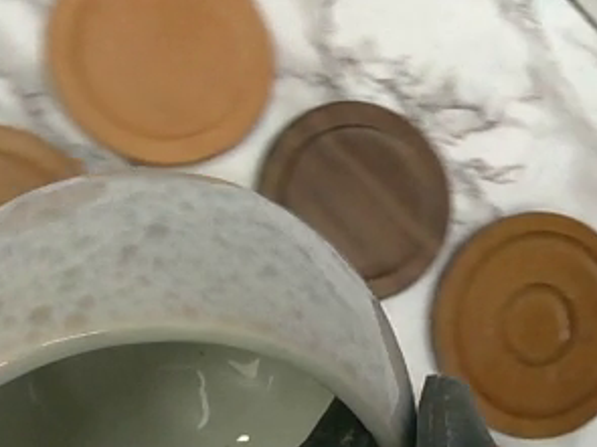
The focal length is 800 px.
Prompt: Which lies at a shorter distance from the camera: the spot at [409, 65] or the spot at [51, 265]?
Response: The spot at [51, 265] is closest.

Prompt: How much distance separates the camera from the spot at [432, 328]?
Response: Around 0.363 m.

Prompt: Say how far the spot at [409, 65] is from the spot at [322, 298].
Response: Just about 0.274 m.

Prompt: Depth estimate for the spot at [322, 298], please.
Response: That's 0.119 m.

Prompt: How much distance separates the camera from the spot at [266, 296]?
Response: 0.112 m, roughly.

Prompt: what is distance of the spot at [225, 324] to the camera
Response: Roughly 0.105 m from the viewpoint.

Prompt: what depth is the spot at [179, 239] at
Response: Around 0.116 m.

